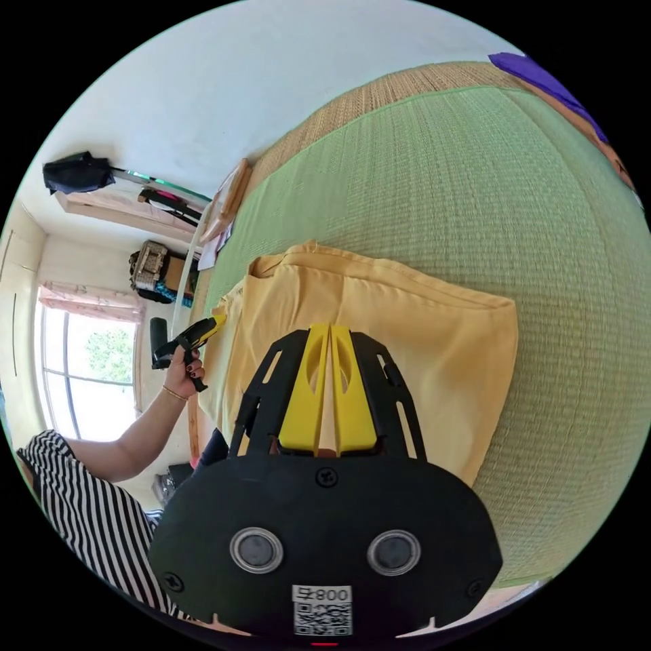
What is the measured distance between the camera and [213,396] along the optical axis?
0.43m

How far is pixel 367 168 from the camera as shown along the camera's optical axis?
228 mm

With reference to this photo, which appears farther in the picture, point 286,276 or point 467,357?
point 286,276

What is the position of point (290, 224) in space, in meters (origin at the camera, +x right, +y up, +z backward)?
(-0.076, 0.206, -0.336)

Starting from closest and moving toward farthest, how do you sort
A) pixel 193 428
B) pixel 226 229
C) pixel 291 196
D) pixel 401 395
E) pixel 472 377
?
pixel 401 395
pixel 472 377
pixel 291 196
pixel 226 229
pixel 193 428

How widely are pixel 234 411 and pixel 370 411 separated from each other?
36.9cm

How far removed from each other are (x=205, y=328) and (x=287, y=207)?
0.32 metres

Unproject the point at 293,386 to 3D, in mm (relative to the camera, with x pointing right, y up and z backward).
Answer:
(-16, -24, -79)

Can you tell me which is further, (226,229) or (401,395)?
(226,229)

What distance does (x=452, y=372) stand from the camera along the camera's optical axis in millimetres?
132

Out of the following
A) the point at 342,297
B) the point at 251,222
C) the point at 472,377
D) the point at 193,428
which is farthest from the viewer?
the point at 193,428

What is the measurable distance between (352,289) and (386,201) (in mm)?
128

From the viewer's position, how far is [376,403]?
0.07 meters

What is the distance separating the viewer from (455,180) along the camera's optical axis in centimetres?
14.4

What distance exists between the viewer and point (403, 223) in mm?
186

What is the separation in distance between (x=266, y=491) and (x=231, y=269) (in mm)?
602

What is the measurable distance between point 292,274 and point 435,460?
0.802ft

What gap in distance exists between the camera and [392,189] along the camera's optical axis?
7.78 inches

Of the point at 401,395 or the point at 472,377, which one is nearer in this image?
the point at 401,395

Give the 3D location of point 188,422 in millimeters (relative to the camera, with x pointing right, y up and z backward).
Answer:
(-2208, -1424, -2318)

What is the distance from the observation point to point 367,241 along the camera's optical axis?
0.21 m

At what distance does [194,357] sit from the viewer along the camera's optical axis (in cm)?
34.1

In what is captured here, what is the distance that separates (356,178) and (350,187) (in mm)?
19
